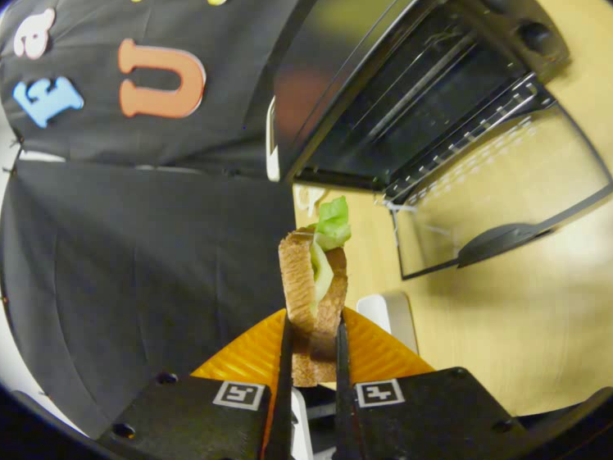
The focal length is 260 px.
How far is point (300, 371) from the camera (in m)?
0.110
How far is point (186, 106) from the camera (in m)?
0.669
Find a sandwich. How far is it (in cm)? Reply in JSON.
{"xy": [326, 274], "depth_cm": 13.0}
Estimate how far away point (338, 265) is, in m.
0.134
